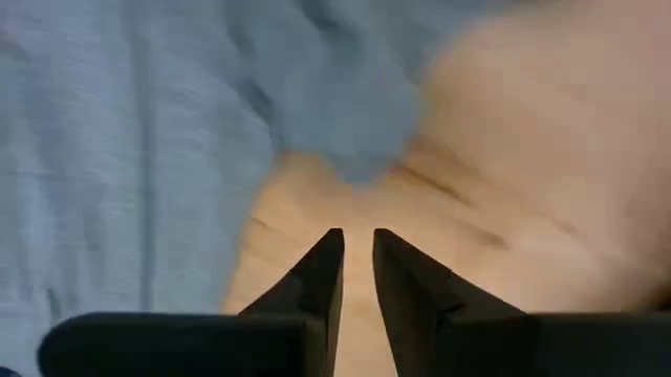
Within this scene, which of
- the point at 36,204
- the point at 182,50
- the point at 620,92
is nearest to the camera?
the point at 620,92

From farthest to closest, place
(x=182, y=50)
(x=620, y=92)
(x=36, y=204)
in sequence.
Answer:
1. (x=36, y=204)
2. (x=182, y=50)
3. (x=620, y=92)

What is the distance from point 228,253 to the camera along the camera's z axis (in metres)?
0.194

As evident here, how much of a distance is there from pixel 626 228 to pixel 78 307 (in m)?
0.325

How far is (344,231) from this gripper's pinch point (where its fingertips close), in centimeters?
6.1

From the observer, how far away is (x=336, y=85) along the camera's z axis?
0.493 feet

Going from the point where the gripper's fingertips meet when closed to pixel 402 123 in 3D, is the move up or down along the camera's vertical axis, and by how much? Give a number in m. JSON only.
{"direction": "up", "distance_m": 0.047}

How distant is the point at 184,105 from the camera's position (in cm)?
17.5

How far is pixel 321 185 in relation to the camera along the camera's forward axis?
166mm

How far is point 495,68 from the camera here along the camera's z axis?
0.131m

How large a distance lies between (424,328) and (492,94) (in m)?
0.104

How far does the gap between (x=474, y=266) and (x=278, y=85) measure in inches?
4.85

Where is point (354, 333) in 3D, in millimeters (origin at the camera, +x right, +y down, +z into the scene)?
(11, 79, 186)

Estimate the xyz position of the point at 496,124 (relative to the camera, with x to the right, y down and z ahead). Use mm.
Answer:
(65, -26, 137)

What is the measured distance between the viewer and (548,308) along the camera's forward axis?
0.152 metres

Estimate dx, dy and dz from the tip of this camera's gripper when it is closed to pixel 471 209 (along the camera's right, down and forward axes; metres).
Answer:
(0.049, -0.009, 0.040)

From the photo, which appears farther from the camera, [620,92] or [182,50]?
[182,50]

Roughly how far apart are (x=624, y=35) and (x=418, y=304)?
12.4 centimetres

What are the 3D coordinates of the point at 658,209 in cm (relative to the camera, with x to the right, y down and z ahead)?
(12.4, 0.8, 12.9)

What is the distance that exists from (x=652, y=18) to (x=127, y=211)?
0.261 m

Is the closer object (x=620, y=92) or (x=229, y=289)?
(x=620, y=92)

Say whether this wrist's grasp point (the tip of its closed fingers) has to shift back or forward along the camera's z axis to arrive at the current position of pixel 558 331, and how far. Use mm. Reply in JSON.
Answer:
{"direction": "back", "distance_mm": 75}

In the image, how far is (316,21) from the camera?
0.145m

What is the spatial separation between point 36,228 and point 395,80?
25.5 cm

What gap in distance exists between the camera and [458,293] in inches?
2.57

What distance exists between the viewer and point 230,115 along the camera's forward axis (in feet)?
0.555

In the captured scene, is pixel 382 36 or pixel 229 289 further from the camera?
pixel 229 289
